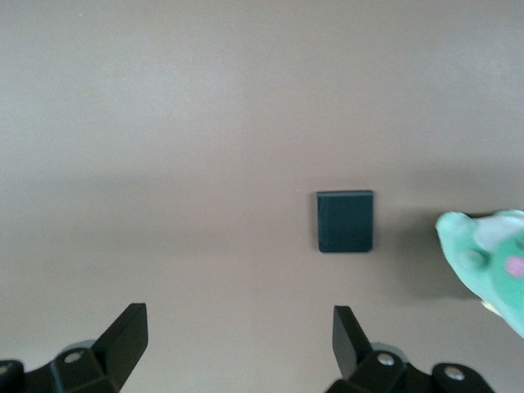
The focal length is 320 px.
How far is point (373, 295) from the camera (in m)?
0.45
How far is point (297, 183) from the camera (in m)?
0.42
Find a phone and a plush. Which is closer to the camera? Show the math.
Phone: at (345, 221), depth ≈ 42.0 cm
Plush: at (491, 262), depth ≈ 30.0 cm
Depths: 30.0 < 42.0
Closer to the camera: plush
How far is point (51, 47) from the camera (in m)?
0.43
